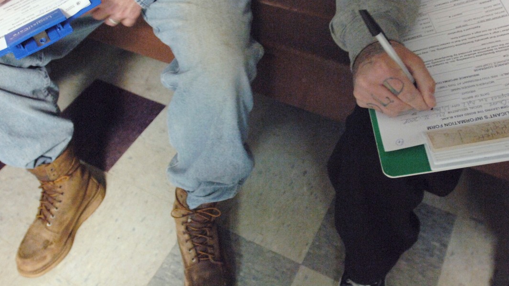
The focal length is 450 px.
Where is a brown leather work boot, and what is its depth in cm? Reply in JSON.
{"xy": [202, 260], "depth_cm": 92.7}
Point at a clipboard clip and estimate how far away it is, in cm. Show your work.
Pixel: (38, 34)
Endpoints: (9, 48), (66, 20)
Size in the image = √((66 - 9)² + (48 - 20)²) = 64 px
Real size ≈ 10.1 cm
Distance = focal length · real size / size in the image = 450 · 10.1 / 64 = 71.0 cm
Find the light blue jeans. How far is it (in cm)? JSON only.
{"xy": [192, 79], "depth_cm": 80.3}
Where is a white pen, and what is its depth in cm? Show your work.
Pixel: (384, 41)
Endpoints: (360, 9), (413, 82)
Size in the image = √((413 - 360)² + (82 - 9)²) = 90 px
Real size ≈ 11.8 cm
Distance = focal length · real size / size in the image = 450 · 11.8 / 90 = 59.0 cm
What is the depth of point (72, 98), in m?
1.32
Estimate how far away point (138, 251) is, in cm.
99.9
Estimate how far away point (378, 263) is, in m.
0.81
